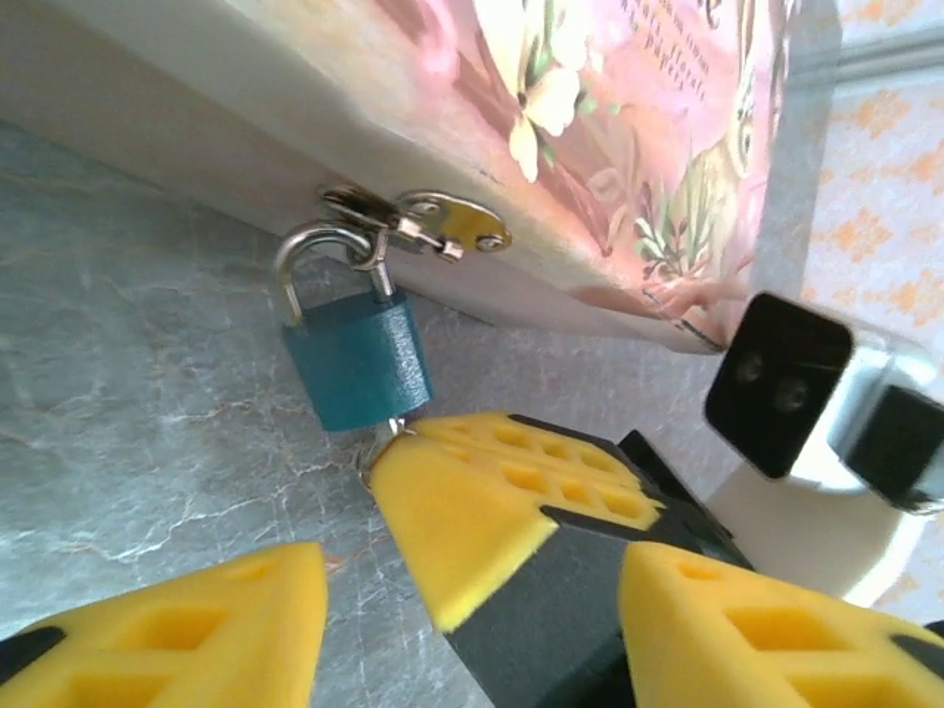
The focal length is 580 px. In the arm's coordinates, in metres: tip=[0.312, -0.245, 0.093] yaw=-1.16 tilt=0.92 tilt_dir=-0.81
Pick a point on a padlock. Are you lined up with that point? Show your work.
Padlock: at (356, 353)
Going straight down, the gripper lands at: (221, 461)
Gap right in the image: about 0.006 m
Gap up in the image: about 0.031 m
Image right, in the arm's axes = (cos(yaw), sin(yaw)) = (cos(-1.16), sin(-1.16)) = (0.399, -0.917)
Image up, in the arm's axes = (-sin(yaw), cos(yaw)) = (0.917, 0.399)
Move = gap right * image right + gap up * image up = 0.006 * (0.399, -0.917) + 0.031 * (0.917, 0.399) = (0.031, 0.007) m
Target = tip + move = (0.312, -0.245) + (0.031, 0.007) = (0.343, -0.238) m
Distance to move = sqrt(0.031^2 + 0.007^2) = 0.032 m
Lined up (within 0.02 m)? 0.032 >= 0.02, so no
